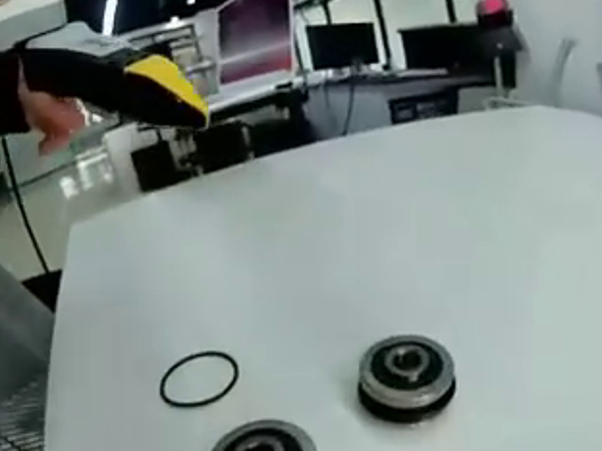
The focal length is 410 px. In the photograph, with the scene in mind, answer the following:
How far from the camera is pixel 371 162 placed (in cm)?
54.0

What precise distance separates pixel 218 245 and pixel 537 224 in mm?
281

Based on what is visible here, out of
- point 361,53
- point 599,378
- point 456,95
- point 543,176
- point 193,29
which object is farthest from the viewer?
point 193,29

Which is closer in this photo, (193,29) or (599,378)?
(599,378)

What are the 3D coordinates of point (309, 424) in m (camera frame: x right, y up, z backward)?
(0.005, -0.085, -0.161)

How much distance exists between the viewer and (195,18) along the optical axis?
4.641 metres

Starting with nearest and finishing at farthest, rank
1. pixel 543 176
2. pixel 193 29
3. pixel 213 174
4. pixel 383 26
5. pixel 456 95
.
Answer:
1. pixel 543 176
2. pixel 213 174
3. pixel 456 95
4. pixel 383 26
5. pixel 193 29

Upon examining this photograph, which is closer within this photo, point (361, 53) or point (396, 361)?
point (396, 361)

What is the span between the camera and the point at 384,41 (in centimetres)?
364.8

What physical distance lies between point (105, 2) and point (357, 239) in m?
4.597

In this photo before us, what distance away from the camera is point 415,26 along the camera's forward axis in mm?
3240

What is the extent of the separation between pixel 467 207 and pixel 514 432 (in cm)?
25.4

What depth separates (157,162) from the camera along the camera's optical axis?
3599 millimetres

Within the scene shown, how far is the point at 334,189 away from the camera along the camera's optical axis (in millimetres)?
456

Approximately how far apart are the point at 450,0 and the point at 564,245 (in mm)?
3327

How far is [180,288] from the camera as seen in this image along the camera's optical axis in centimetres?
30.0

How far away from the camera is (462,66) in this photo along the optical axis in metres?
2.590

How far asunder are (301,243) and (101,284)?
0.183 meters

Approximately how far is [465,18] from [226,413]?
3417 millimetres

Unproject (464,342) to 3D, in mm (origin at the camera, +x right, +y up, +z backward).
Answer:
(86, -58, -195)

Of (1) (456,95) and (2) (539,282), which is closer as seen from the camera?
(2) (539,282)

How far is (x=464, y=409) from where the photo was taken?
0.507 ft

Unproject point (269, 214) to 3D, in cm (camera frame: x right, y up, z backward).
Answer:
(-3.2, 1.1, -41.4)
